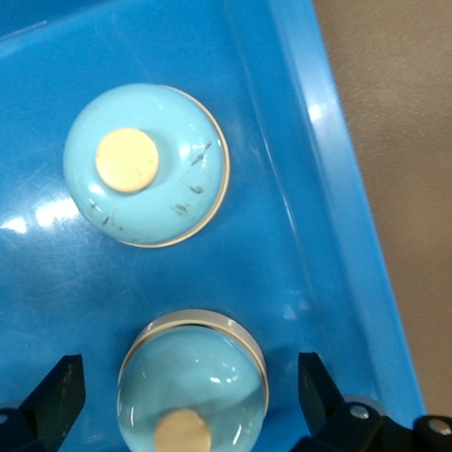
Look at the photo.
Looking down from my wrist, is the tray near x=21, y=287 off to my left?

yes

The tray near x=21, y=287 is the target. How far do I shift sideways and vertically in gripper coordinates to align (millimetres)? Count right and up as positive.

-78, 32

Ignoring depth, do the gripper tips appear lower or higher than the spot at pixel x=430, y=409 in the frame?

higher

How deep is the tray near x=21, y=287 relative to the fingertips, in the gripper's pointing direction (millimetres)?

7

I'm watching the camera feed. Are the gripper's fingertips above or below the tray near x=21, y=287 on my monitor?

below

